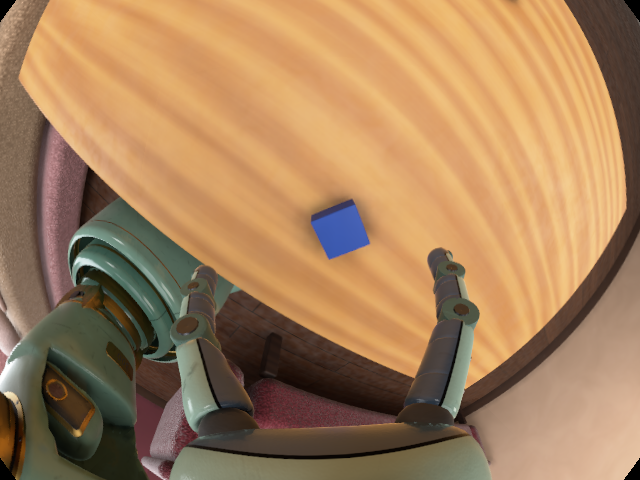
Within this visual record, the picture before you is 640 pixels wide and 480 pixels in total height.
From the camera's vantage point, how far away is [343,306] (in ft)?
0.926

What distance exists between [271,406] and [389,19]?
958mm

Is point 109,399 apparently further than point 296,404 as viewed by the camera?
No

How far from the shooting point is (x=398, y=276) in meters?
0.263

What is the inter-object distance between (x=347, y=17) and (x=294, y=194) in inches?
7.27

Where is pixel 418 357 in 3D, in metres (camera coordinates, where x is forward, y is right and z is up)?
(0.340, 0.168, -0.201)

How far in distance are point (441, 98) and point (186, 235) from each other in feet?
1.013

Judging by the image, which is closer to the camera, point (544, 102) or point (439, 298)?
point (439, 298)

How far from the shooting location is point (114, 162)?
0.195m

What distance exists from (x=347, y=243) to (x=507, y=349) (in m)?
0.483

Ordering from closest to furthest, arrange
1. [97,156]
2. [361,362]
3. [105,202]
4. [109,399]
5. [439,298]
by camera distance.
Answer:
[439,298] → [109,399] → [97,156] → [105,202] → [361,362]

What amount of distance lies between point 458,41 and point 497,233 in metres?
0.232

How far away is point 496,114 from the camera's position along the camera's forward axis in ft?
0.579

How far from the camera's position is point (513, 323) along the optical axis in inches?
12.66

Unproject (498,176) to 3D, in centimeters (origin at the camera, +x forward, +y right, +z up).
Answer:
(20.7, 20.6, 7.3)

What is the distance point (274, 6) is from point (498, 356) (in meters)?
0.695

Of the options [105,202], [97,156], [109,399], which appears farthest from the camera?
[105,202]

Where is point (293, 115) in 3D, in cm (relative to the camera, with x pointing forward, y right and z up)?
(18.8, -2.4, 11.2)

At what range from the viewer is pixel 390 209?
227 millimetres

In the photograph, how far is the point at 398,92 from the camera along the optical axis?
0.177 m

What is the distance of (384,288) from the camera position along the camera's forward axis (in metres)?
0.271

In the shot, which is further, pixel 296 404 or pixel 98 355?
pixel 296 404

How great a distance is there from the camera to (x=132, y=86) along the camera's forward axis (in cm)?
15.9
